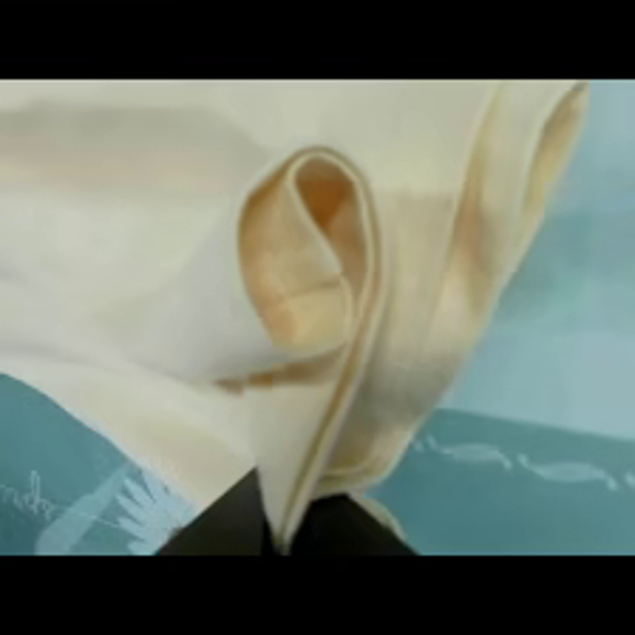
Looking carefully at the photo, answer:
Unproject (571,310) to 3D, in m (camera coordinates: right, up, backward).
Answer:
(0.096, 0.014, -0.213)

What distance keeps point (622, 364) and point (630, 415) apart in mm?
20

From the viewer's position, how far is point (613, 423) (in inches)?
8.86

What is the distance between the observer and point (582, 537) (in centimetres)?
25.2

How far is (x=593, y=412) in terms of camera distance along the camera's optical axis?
22.6 centimetres

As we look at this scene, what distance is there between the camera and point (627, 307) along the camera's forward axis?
0.204 metres

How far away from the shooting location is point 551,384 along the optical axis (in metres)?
0.228

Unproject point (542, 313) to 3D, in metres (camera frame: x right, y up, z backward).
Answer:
(0.088, 0.013, -0.214)

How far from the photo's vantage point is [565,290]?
0.686 ft

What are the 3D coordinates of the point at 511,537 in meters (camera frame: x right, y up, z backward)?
(0.096, -0.075, -0.264)

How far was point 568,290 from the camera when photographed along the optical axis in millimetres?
209

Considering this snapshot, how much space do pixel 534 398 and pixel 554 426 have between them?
0.044ft

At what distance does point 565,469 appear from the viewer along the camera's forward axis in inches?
9.49

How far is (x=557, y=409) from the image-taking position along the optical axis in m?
0.231
